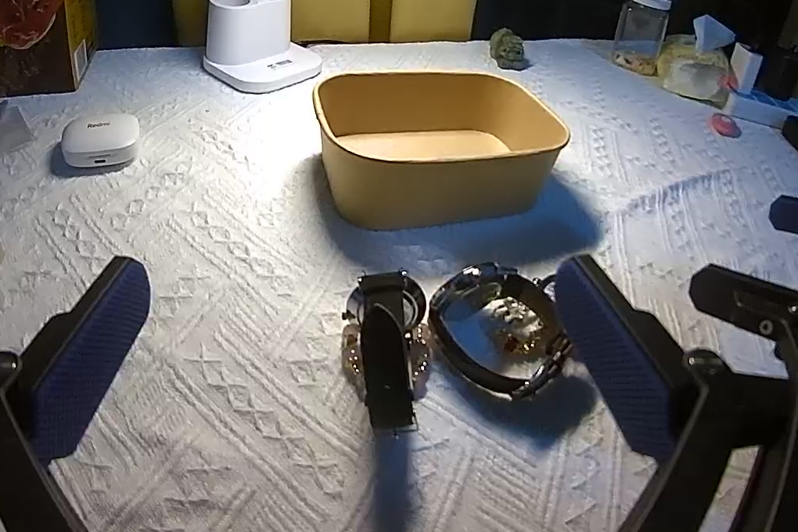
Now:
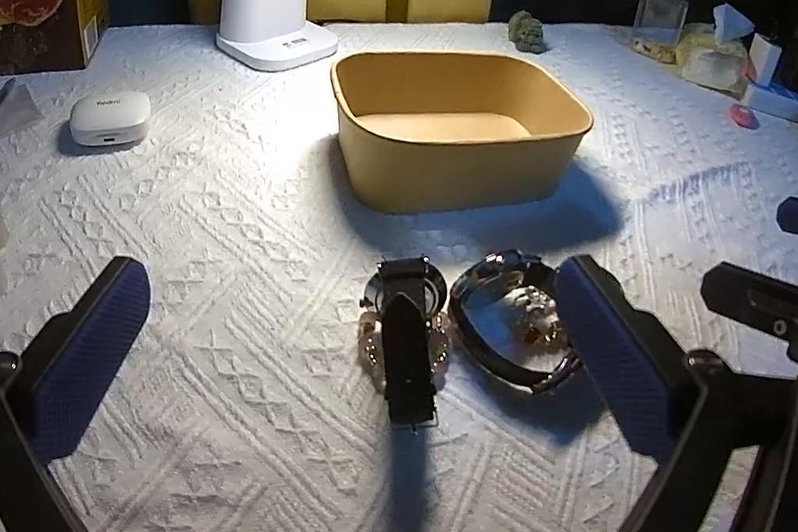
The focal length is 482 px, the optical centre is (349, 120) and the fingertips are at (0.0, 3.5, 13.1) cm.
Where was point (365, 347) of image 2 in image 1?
[348, 357]
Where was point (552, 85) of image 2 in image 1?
[531, 102]
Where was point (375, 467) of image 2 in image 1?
[359, 471]
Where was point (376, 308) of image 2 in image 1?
[358, 320]
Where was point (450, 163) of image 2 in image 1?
[430, 180]
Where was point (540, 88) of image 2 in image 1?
[519, 105]
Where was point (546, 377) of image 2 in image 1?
[524, 384]
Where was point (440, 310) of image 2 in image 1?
[420, 321]
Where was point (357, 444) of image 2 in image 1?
[342, 450]
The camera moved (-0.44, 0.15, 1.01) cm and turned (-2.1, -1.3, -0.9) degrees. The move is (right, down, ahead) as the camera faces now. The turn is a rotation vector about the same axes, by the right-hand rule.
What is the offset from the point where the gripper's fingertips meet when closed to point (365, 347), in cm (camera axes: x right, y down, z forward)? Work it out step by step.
Match in image 1: (348, 357)
Lens distortion: too large to triangulate
Estimated depth: about 19.5 cm
Right of the camera: about 0.7 cm
Down from the camera: about 9.9 cm
From the fingertips = (right, down, depth) - fingertips = (0.7, 9.9, 19.5) - (0.0, 3.5, 13.1) = (0.7, 6.4, 6.4) cm
Would the fingertips close on that exact spot? no
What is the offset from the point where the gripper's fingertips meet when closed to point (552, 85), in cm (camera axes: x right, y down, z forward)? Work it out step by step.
Match in image 1: (531, 102)
Lens distortion: small
Corrected for the turn = (531, 102) rotated by (2.1, 1.3, 0.9) degrees = (544, 87)
Shift in x = 544 - 552 = -8 px, too small to triangulate
Estimated depth: about 32.9 cm
Right of the camera: about 14.8 cm
Down from the camera: about -2.6 cm
From the fingertips = (right, down, depth) - fingertips = (14.8, -2.6, 32.9) - (0.0, 3.5, 13.1) = (14.8, -6.1, 19.8) cm
Would the fingertips close on that exact spot? no
